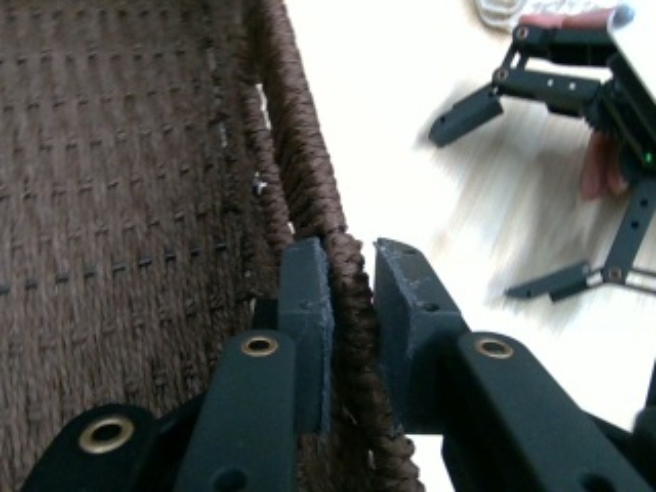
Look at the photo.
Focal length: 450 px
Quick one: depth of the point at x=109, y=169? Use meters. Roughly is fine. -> 0.21 m.
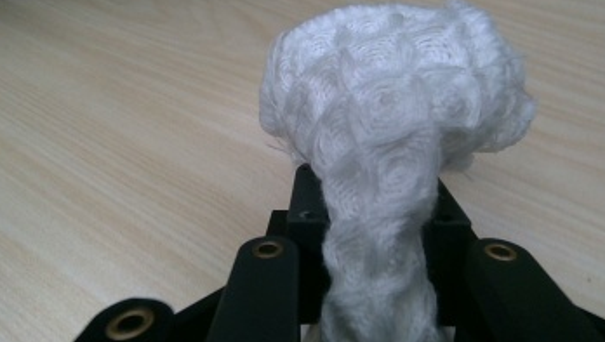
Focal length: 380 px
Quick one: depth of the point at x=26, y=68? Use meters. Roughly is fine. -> 0.20 m.
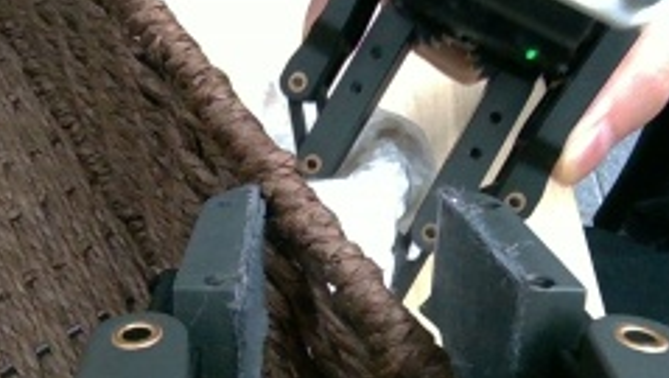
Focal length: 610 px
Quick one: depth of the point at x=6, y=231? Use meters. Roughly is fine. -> 0.22 m.
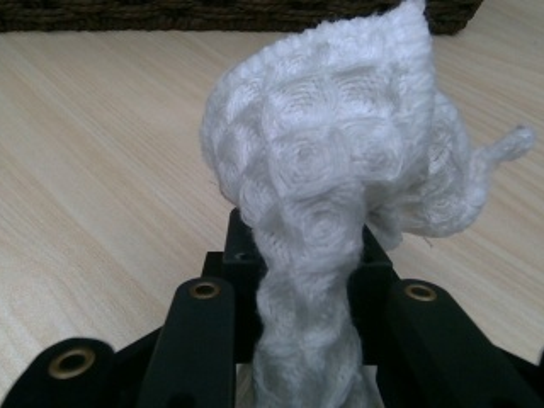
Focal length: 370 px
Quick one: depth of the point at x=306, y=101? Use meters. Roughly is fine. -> 0.07 m.
